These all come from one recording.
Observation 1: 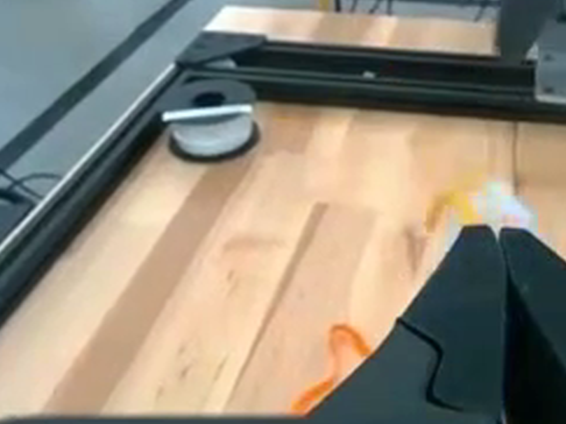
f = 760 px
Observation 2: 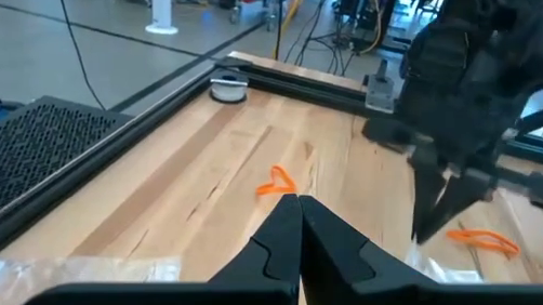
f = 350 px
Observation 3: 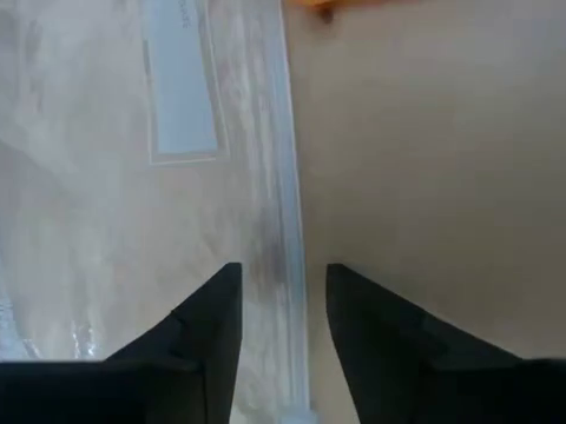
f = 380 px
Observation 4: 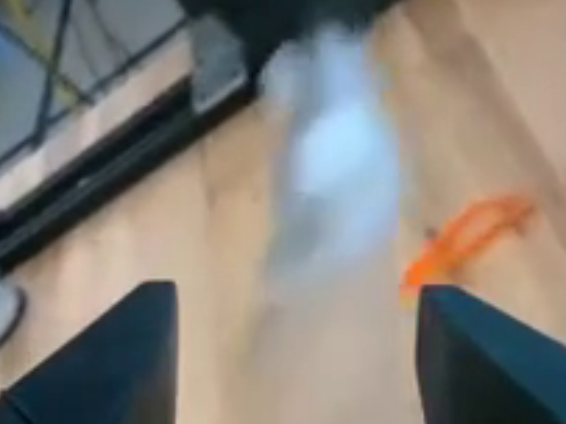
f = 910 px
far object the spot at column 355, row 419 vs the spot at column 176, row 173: The spot at column 176, row 173
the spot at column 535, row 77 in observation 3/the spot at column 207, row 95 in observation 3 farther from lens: The spot at column 207, row 95 in observation 3
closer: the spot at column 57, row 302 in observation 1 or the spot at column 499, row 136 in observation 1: The spot at column 57, row 302 in observation 1
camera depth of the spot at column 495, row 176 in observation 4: 0.50 m
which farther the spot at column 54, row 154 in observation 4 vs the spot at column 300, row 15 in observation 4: The spot at column 54, row 154 in observation 4
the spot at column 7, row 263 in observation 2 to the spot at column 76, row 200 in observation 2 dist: 0.09 m
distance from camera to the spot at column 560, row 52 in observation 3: 0.07 m
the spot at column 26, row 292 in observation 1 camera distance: 0.48 m
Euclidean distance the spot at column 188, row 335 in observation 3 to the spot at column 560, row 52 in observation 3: 0.08 m
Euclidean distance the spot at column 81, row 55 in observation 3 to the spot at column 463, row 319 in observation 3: 0.13 m
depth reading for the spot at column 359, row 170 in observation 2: 0.49 m
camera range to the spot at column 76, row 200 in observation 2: 0.36 m
